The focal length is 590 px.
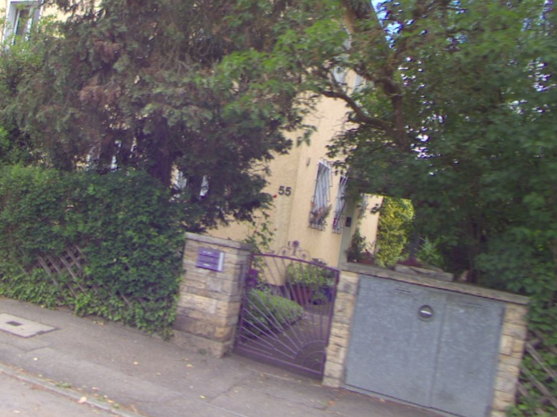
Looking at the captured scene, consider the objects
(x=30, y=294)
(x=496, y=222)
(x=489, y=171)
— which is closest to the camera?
(x=489, y=171)

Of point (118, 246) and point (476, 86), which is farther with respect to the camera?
point (118, 246)

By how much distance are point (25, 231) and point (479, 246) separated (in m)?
5.10

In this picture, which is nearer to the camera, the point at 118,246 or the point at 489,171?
the point at 489,171

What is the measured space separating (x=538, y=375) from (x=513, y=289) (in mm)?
733

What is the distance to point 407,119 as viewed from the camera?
299 inches

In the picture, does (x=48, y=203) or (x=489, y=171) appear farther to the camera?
(x=48, y=203)

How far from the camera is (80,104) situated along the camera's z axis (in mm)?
6849

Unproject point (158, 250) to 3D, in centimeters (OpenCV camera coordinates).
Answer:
(-134, 46, 644)

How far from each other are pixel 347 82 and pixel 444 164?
1.57 metres

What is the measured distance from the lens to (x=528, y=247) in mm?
6065

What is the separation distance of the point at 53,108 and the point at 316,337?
4763 mm

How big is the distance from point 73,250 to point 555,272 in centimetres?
600

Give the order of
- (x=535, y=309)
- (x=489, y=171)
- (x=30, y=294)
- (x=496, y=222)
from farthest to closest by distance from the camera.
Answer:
1. (x=30, y=294)
2. (x=496, y=222)
3. (x=489, y=171)
4. (x=535, y=309)

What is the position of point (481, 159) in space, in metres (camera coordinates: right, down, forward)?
(1.94, -0.47, 6.29)

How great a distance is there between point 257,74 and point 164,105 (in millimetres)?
947

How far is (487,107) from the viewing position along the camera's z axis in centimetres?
652

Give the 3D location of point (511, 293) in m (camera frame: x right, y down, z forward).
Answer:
(2.06, 0.75, 5.83)

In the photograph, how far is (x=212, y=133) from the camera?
5.89m

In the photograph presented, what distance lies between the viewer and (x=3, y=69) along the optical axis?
7.95 m

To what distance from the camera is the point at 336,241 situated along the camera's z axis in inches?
590

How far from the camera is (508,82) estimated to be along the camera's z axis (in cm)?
484

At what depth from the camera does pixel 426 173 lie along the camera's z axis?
20.7ft
